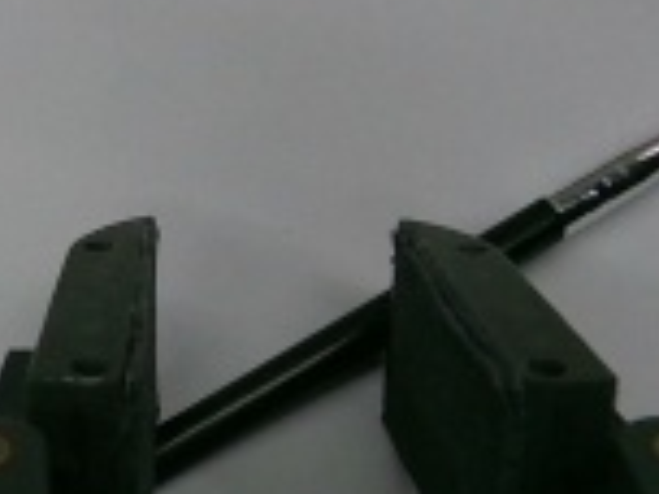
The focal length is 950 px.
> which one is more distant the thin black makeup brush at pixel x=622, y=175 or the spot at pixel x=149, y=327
The thin black makeup brush at pixel x=622, y=175, it's more distant.
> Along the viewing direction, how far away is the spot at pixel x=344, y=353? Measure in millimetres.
Looks like 113mm.
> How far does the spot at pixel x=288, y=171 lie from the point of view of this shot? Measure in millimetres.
It's roughly 123mm from the lens.
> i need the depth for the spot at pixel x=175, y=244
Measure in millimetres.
Around 117mm.
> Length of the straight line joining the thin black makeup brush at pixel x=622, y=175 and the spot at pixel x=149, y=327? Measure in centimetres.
Looks like 7.2cm.
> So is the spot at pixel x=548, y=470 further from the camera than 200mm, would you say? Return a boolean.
False
